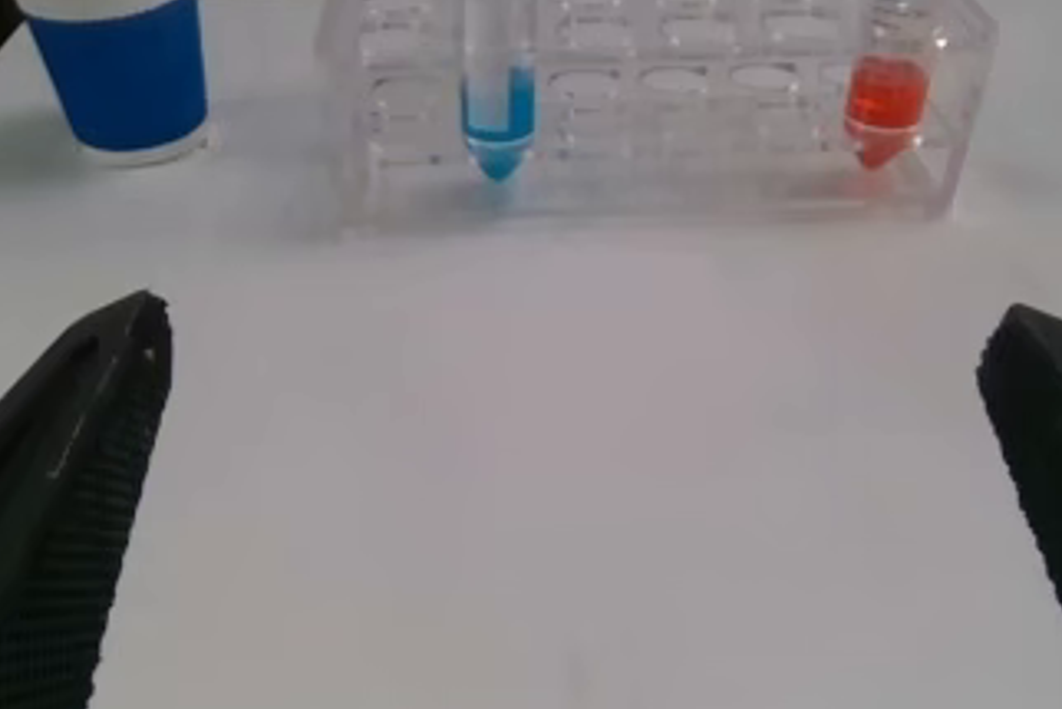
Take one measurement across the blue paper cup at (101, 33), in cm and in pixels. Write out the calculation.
Actual size ~ 6.4 cm
Endpoints: (34, 38), (199, 26)
Size in the image = sqrt((199 - 34)**2 + (38 - 26)**2) = 165 px
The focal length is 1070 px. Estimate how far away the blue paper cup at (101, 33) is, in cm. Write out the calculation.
Distance = focal length * actual size / size in the image = 1070 * 6.4 / 165 = 41.5 cm
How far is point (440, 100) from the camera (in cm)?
40.2
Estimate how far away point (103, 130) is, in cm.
44.8
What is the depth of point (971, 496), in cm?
30.2
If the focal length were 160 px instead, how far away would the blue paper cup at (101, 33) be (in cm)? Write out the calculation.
Distance = focal length * actual size / size in the image = 160 * 6.4 / 165 = 6.2 cm
